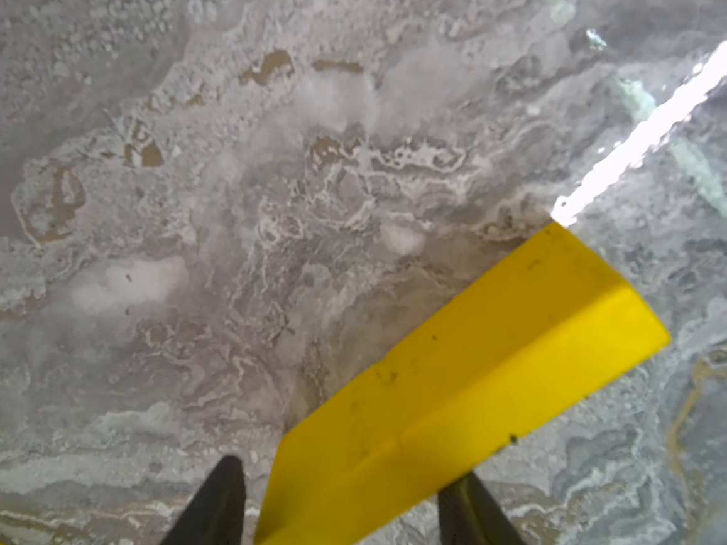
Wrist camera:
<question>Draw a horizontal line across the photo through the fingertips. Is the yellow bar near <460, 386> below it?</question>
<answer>No.</answer>
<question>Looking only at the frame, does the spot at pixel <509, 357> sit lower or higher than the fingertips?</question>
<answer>In the frame, the spot at pixel <509, 357> appears higher than the fingertips.</answer>
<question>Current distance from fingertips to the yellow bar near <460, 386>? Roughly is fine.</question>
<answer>I estimate 0.04 m.</answer>
